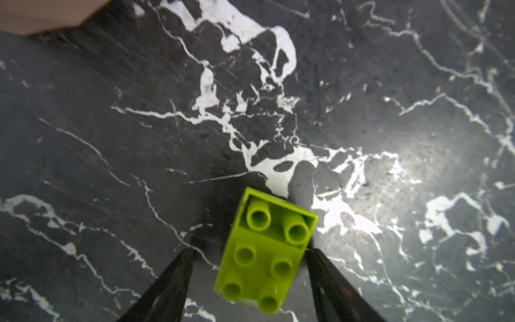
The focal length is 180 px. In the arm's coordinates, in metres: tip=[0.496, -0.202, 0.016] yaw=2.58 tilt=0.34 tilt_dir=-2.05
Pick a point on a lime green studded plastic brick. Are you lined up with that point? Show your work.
Lime green studded plastic brick: at (283, 235)
Spot straight below the gripper: (251, 259)
Error right in the image ≈ 0.014 m
Error up in the image ≈ 0.021 m
Image right, in the arm's axes = (cos(yaw), sin(yaw)) = (cos(2.58), sin(2.58)) = (-0.846, 0.533)
Image up, in the arm's axes = (-sin(yaw), cos(yaw)) = (-0.533, -0.846)
Move = error right × image right + error up × image up = 0.014 × (-0.846, 0.533) + 0.021 × (-0.533, -0.846) = (-0.023, -0.010) m
Goal = tip + move = (0.496, -0.202) + (-0.023, -0.010) = (0.473, -0.212) m
Distance to move = √((-0.023)² + (-0.010)²) = 0.025 m
Lined up (within 0.02 m)? 0.025 ≥ 0.02, so no
